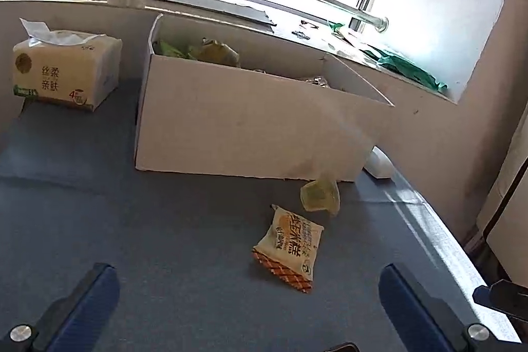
Question: Determine whether the small translucent jelly cup at (320, 195) is narrower than 7 cm. Write 1 for yes and 0 for no.
Answer: 1

Question: What's the range from the camera to the flat crinkly snack packet at (289, 247)? Give it in centimetres.
Answer: ~26.0 cm

Question: Find the distance between the soft tissue pack at (66, 70) and the camera. Give it in centimetres.
Answer: ~32.3 cm

